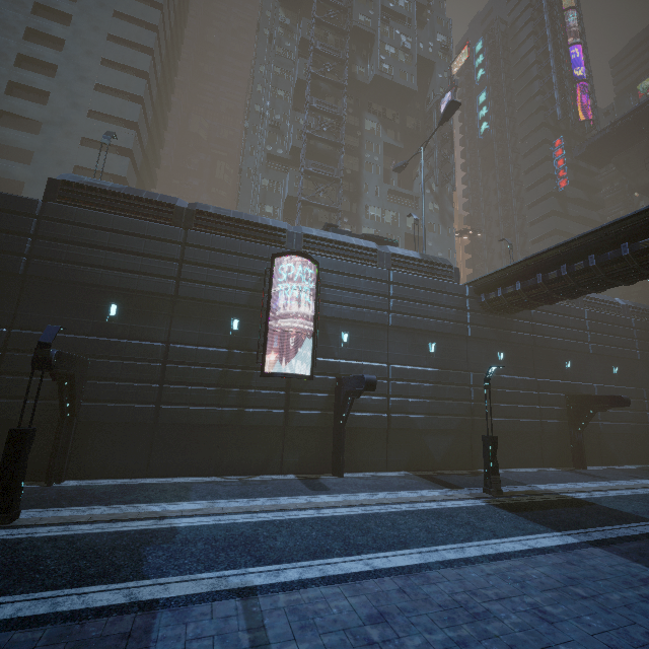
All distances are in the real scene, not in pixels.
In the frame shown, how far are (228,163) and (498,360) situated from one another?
65.9 m

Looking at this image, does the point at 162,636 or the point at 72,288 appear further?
the point at 72,288

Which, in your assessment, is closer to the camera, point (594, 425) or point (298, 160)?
point (594, 425)

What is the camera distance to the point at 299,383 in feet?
56.2

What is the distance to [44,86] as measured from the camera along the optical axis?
28.9 meters

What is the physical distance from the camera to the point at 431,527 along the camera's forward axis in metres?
10.2

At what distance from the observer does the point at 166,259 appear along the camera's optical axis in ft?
53.0

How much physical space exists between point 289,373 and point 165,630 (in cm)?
1082

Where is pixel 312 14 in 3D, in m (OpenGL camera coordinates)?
(-1.38, 36.58, -38.31)

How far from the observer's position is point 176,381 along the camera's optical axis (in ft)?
49.9

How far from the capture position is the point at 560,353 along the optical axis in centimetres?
2458

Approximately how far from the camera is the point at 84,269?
14773 millimetres

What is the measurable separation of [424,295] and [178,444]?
53.4ft

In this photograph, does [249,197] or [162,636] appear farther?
[249,197]

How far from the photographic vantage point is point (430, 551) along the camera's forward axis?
8594mm

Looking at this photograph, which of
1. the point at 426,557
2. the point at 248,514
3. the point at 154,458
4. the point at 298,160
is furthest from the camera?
the point at 298,160

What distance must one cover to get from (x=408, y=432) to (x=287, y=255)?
12.2 metres

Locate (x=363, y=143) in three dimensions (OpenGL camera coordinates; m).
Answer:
(4.83, 22.40, -40.16)

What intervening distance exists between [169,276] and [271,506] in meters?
11.4

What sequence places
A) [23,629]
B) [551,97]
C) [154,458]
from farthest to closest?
[551,97], [154,458], [23,629]

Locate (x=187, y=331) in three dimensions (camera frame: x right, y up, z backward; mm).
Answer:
(-6752, -324, -15945)

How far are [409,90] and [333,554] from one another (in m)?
49.2

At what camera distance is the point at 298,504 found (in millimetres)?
11711
